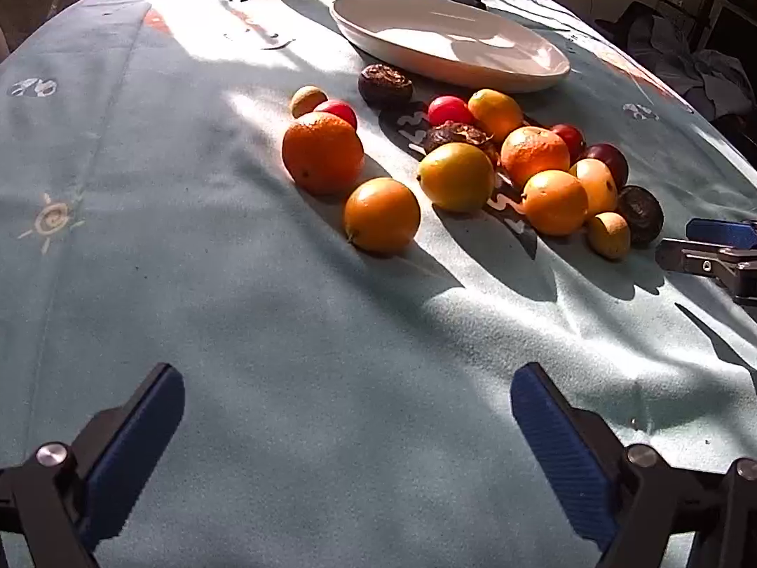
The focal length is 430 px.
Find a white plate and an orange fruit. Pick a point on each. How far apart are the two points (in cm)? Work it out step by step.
White plate: at (441, 39), depth ≈ 44.0 cm
Orange fruit: at (320, 150), depth ≈ 21.1 cm
Offset across the image ≈ 22.1 cm
Depth offset = 44.0 − 21.1 = 22.9 cm
Straight-line distance = √(offset across the image² + depth offset²) = √(22.1² + 22.9²) = 31.8 cm
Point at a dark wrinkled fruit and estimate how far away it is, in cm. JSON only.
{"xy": [640, 207], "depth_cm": 23.6}
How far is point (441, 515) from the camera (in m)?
0.121
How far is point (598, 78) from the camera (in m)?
0.431
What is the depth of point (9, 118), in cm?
24.7
